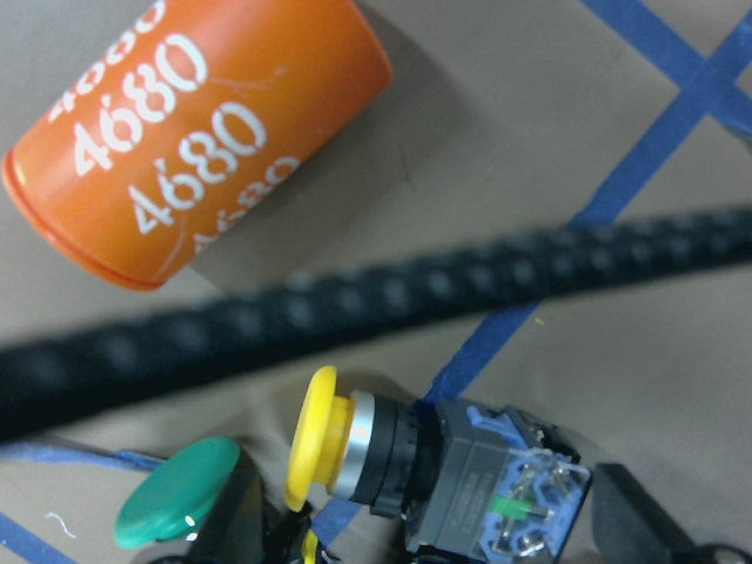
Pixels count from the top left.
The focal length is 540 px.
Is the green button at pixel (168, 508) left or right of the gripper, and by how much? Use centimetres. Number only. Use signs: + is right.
-6.8
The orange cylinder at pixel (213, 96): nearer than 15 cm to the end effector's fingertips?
yes
